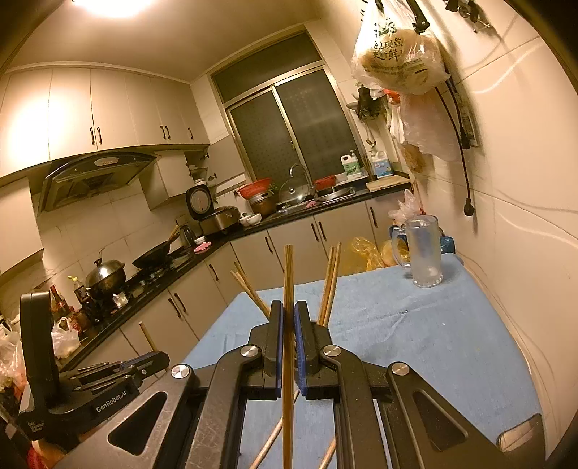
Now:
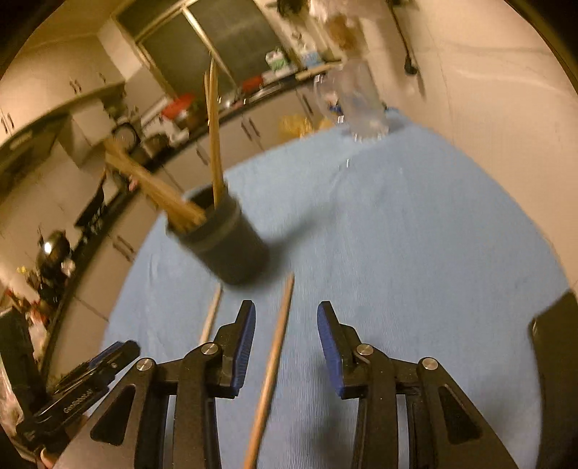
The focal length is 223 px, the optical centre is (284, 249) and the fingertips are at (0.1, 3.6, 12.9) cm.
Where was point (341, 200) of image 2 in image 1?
[397, 342]
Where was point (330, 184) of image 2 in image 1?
[390, 328]
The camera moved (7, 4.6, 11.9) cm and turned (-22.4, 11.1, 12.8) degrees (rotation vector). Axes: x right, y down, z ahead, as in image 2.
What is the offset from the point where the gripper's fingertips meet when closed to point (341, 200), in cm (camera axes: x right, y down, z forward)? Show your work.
In image 1: (397, 342)
Lens distortion: too large to triangulate
Estimated depth ≈ 27.8 cm
Right of the camera ≈ 7.3 cm
Down from the camera ≈ -6.4 cm
From the fingertips = (right, down, depth) − fingertips = (7.3, -6.4, 27.8) − (0.1, 3.6, 12.9) = (7.2, -10.0, 14.9) cm
Between the fingers? no
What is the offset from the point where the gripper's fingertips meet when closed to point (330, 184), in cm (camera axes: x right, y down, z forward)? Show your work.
In image 1: (390, 328)
Lens distortion: too large to triangulate
Estimated depth ≈ 31.0 cm
Right of the camera ≈ 6.6 cm
Down from the camera ≈ -9.4 cm
From the fingertips = (right, down, depth) − fingertips = (6.6, -9.4, 31.0) − (0.1, 3.6, 12.9) = (6.5, -13.0, 18.1) cm
Between the fingers? no
